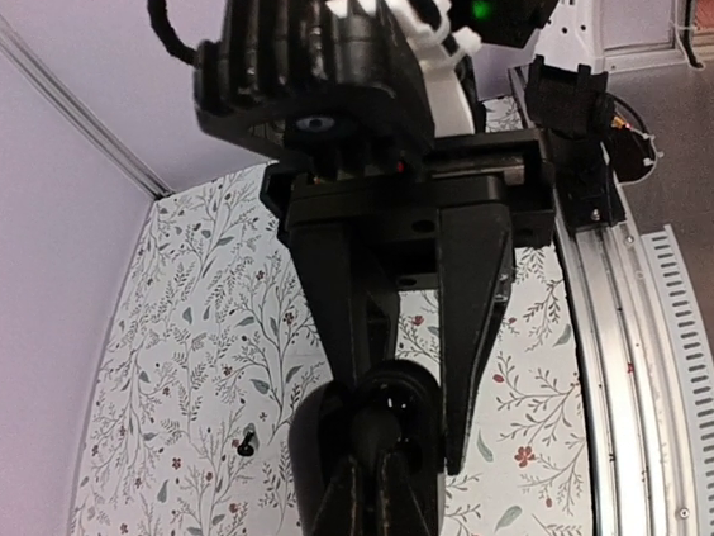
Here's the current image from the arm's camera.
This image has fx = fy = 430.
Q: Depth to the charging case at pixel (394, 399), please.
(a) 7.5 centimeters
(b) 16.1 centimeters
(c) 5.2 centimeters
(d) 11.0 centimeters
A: d
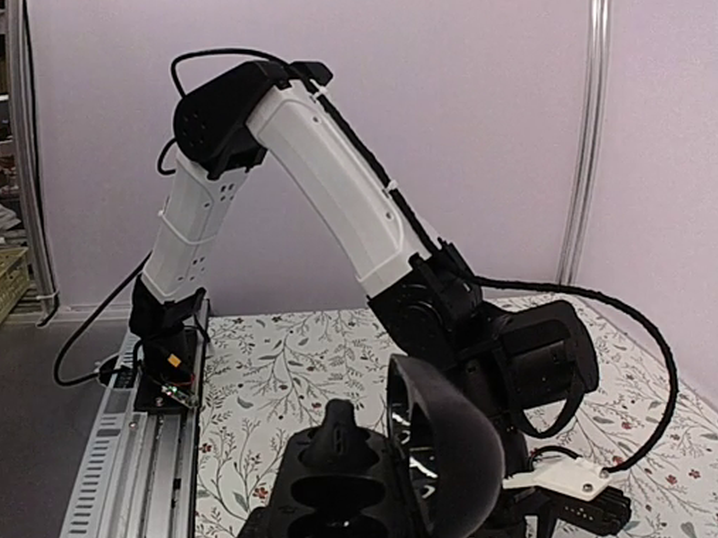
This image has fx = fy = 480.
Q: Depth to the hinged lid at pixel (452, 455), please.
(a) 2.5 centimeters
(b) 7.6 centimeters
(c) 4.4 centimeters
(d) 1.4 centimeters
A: b
